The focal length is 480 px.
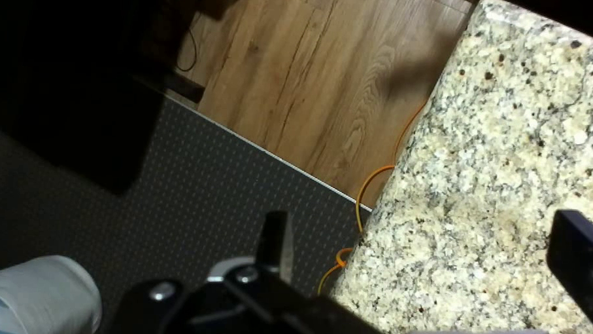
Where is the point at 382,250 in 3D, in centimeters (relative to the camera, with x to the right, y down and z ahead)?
(8.2, 8.0, 45.2)

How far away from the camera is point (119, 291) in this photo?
1752 mm

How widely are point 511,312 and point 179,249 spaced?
1.358m

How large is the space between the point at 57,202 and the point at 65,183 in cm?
8.6

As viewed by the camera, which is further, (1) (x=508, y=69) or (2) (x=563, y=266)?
(1) (x=508, y=69)

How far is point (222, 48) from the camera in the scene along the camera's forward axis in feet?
4.928

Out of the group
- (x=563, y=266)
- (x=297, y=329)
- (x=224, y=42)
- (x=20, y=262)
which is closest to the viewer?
(x=297, y=329)

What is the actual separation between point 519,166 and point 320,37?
105.5 centimetres

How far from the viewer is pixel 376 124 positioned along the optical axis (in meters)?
1.341

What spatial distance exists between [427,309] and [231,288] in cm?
37.3

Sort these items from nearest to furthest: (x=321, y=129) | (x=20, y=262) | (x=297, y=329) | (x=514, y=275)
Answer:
(x=297, y=329) < (x=514, y=275) < (x=321, y=129) < (x=20, y=262)

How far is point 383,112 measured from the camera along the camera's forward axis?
1329 mm

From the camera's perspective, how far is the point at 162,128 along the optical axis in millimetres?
1599

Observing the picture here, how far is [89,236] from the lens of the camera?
1776mm

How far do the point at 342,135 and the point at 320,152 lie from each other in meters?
0.086

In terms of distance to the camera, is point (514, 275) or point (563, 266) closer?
point (563, 266)

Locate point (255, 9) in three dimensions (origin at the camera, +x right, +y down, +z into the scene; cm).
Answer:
(-11.8, -46.2, 144.3)

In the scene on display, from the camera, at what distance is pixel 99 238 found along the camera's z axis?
1.760 m

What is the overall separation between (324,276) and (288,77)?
59.9 cm

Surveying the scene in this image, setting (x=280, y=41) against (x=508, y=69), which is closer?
(x=508, y=69)

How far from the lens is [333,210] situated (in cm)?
139.7

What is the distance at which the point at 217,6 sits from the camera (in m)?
1.490

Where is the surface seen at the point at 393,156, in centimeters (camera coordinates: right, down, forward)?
(27.2, -2.8, 133.1)
